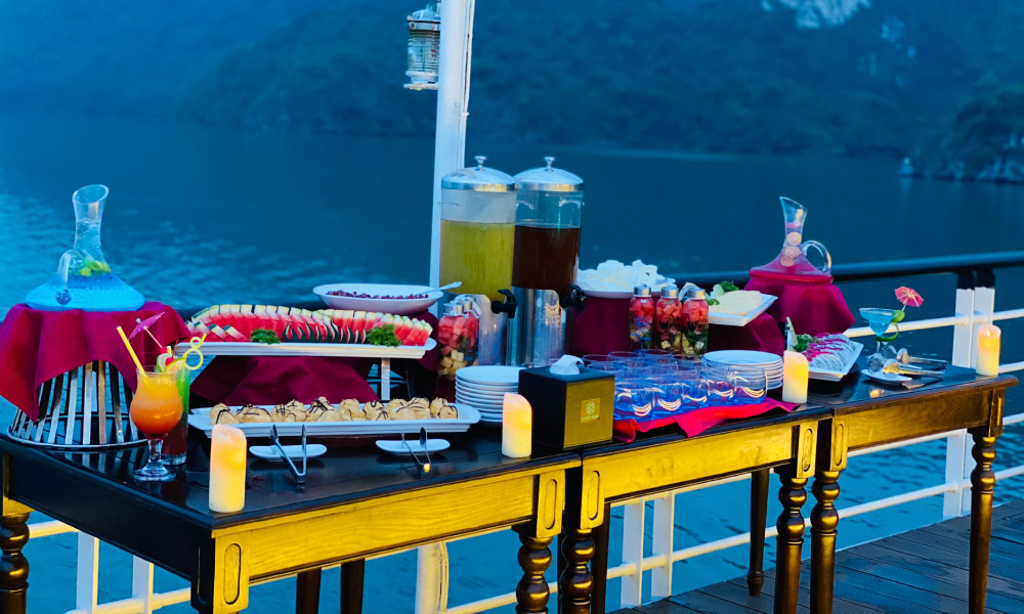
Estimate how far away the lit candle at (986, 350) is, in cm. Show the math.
Opposite edges: (989, 324), (987, 376)
Actual span ≈ 14.3 cm
Span in the image = sqrt((989 - 987)^2 + (376 - 324)^2) = 52 px
Focal length ≈ 2520 px
Distance = focal length * actual span / span in the image = 2520 * 14.3 / 52 = 693.0 cm
